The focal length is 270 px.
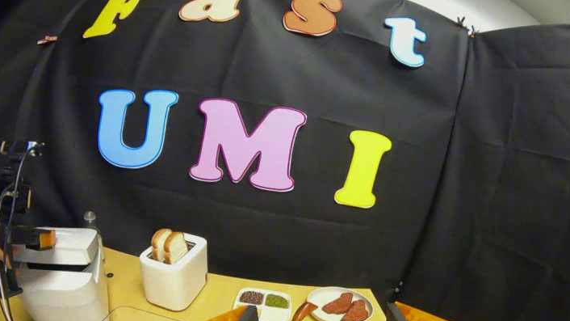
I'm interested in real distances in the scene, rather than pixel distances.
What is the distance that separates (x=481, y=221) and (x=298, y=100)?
2.573 ft

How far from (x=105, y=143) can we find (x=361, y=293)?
1098 millimetres

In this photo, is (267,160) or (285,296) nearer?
(285,296)

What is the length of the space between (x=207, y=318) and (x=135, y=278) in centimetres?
30.0

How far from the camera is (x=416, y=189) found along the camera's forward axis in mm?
885

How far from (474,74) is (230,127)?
103.6 centimetres

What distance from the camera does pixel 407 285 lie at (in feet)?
2.865

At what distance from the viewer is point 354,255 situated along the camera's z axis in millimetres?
881

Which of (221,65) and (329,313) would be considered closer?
(329,313)

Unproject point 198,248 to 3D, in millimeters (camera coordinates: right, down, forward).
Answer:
(-247, 264, 646)

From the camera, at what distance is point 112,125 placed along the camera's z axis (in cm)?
80.9

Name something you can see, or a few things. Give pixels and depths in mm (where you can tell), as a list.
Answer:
- toaster (173, 272): 518 mm
- divided dish (264, 301): 624 mm
- plate (341, 306): 605 mm
- rice cooker (60, 284)

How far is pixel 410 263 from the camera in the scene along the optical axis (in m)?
0.903

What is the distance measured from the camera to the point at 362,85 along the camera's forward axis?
860 mm

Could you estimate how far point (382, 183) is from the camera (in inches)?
34.43

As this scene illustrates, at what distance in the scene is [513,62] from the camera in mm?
653

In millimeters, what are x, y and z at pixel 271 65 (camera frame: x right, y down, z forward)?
(-54, -370, 837)
